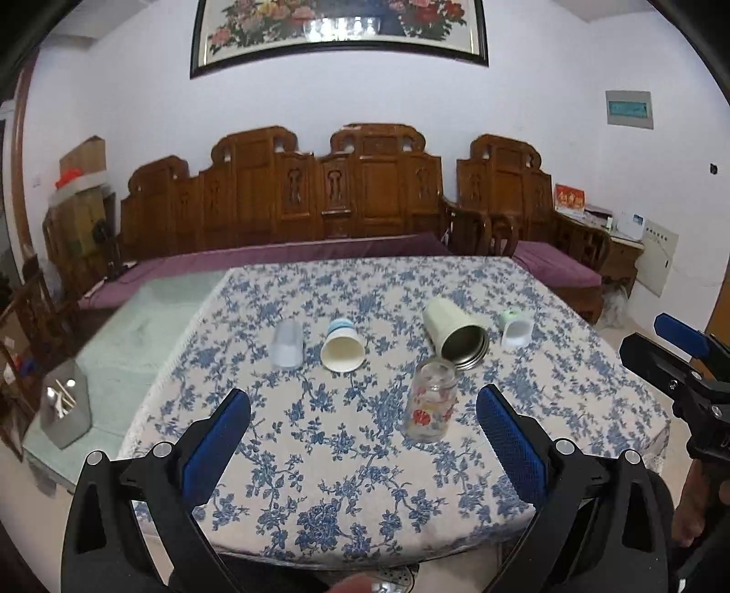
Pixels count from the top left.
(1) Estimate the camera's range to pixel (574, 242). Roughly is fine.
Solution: 129 centimetres
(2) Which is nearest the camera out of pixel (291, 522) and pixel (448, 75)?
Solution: Pixel (291, 522)
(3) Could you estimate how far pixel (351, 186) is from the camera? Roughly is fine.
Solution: 142 centimetres
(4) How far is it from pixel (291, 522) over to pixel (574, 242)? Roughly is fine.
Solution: 180 centimetres
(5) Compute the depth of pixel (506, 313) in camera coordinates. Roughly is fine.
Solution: 53 centimetres
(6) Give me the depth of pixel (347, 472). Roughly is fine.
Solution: 30 centimetres
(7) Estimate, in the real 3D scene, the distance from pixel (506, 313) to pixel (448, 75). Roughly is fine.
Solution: 153 centimetres
